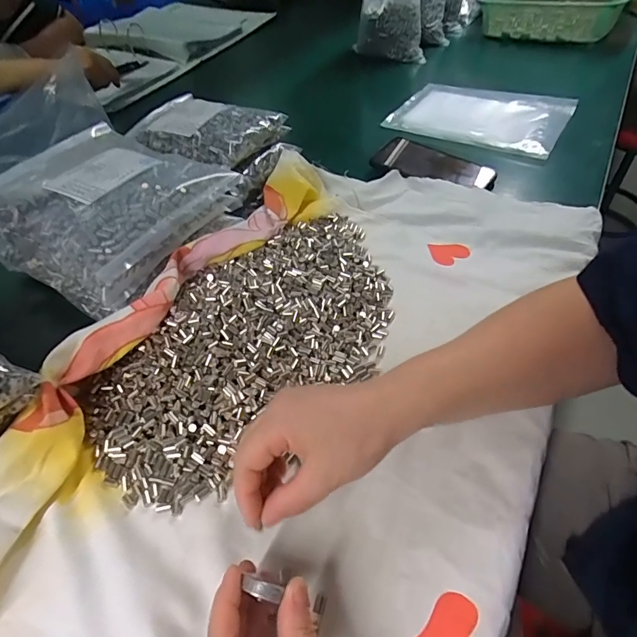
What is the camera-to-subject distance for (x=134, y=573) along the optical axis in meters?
0.287

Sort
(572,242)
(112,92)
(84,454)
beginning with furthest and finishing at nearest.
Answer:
(112,92)
(572,242)
(84,454)

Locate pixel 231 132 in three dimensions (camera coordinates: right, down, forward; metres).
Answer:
(-0.106, -0.226, 0.519)

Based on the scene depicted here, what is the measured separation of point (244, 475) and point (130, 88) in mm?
898

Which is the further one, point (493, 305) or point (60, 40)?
point (60, 40)

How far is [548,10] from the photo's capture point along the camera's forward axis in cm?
86.3

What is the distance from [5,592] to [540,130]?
79.3cm

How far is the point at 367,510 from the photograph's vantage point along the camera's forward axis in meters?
0.316

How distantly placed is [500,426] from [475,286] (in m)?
0.165

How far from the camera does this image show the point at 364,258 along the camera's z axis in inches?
19.20

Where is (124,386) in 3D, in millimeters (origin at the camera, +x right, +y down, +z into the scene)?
(-172, 61, 382)

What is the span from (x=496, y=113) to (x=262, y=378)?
0.597m

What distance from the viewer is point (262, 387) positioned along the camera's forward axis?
1.220 feet

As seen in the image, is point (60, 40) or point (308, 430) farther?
point (60, 40)

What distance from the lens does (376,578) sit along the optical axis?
0.286 m

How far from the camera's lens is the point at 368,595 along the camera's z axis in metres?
0.281

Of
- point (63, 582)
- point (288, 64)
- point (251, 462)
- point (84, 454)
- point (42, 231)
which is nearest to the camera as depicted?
point (251, 462)

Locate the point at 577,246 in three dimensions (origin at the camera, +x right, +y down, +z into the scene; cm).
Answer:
(29.0, -8.0, 47.5)

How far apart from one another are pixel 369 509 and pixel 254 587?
0.354ft

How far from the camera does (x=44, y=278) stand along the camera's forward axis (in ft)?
1.489

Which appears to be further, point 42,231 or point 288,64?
point 288,64

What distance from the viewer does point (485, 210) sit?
52.7cm

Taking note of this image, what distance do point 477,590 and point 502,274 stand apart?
1.006ft
